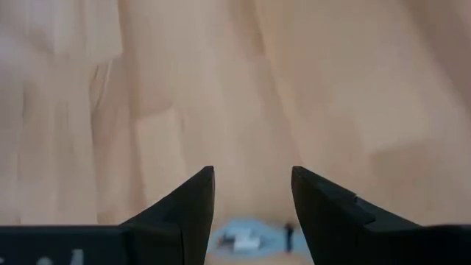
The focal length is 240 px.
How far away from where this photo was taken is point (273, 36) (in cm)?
20.7

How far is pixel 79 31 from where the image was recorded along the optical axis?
0.886ft

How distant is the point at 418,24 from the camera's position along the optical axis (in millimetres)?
180

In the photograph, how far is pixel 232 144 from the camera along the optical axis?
0.639 feet

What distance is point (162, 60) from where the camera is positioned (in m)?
0.231

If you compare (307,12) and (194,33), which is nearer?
(307,12)

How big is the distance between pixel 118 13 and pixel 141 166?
0.579ft

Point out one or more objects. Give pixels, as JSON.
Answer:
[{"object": "short light blue-grey cable", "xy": [246, 237]}]

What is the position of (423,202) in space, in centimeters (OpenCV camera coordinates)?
(12.4, 4.5, 15.4)

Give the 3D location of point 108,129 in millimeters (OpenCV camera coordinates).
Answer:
(-120, -4, 228)

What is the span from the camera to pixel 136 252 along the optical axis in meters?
0.036

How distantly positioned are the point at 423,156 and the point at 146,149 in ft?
0.700

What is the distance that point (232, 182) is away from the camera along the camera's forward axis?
0.187m

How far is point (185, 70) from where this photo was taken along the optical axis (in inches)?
8.74

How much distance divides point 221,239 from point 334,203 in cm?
12.8

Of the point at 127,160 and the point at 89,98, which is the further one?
the point at 89,98

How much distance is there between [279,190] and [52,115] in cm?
24.5

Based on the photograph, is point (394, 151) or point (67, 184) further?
point (67, 184)
